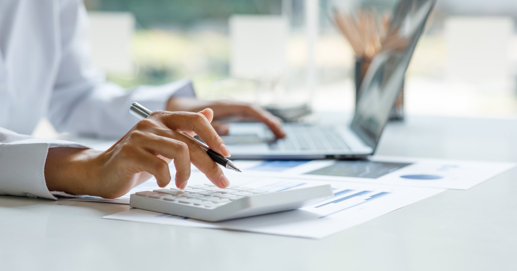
In this photo, of the laptop keyboard located at (309, 140) and the white paper located at (304, 218), the more distant one is the laptop keyboard.
distance from the pen located at (211, 153) to the laptop keyboard located at (309, 140) is roughly 342 millimeters
Tip to tip, the white paper located at (304, 218) measures about 266 millimeters.
The calculator located at (225, 201) has a depth from the camera of 687 millimeters.
From the lens, the pen located at (211, 153) is about 748 millimeters away.
